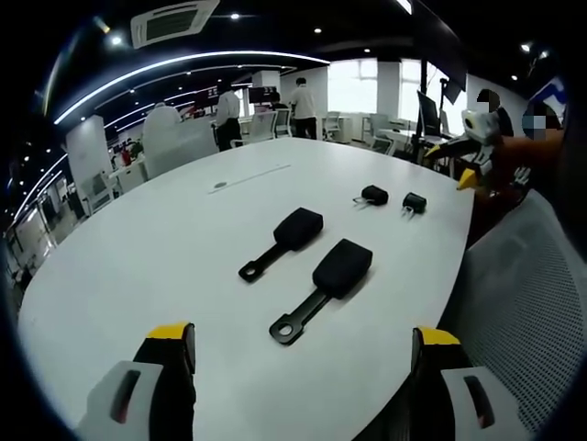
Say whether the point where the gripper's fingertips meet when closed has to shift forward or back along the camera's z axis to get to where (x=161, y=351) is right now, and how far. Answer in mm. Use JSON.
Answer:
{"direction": "back", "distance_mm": 58}

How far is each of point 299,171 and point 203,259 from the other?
1.283 feet

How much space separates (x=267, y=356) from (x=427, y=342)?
154 millimetres

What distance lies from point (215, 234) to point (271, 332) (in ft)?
0.715

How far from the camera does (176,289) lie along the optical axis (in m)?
0.230

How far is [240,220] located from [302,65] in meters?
5.769

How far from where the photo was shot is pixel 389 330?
18.3cm

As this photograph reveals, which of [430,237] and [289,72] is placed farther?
[289,72]

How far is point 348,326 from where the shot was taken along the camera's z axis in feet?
0.633

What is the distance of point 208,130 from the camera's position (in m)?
0.973

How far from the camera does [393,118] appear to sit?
3.196m

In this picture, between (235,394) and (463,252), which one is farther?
(463,252)

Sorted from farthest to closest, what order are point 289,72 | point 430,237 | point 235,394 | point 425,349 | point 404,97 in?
point 289,72 → point 404,97 → point 430,237 → point 235,394 → point 425,349

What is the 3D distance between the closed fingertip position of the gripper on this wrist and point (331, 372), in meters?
0.088

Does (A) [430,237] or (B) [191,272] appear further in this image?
(A) [430,237]

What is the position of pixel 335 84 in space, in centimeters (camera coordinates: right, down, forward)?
(78.8, -367.5, 372.6)

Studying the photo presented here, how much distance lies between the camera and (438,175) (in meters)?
0.578

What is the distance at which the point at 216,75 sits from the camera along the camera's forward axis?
12.722 ft

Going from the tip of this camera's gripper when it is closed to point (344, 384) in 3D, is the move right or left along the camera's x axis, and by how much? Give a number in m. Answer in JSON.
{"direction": "right", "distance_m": 0.036}

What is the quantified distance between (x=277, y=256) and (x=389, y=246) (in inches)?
6.97

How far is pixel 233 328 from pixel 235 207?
27.8 centimetres

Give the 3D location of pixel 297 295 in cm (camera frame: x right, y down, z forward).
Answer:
(-0.7, 7.6, 22.9)

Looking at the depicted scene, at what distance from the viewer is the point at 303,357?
0.548 feet

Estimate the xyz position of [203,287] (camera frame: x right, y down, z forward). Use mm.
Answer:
(-139, 74, 237)

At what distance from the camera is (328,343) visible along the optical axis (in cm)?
17.9

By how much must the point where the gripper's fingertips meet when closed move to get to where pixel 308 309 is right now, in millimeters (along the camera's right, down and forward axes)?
(3, 27, 92)

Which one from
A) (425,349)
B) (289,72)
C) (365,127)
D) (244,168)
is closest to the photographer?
(425,349)
